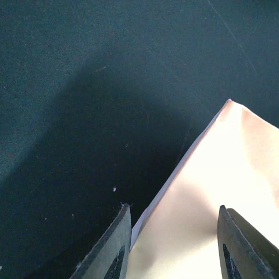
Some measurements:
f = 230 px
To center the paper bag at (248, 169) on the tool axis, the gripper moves 3.4 cm right and 1.3 cm up.
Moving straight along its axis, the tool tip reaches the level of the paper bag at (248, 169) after 1.9 cm.
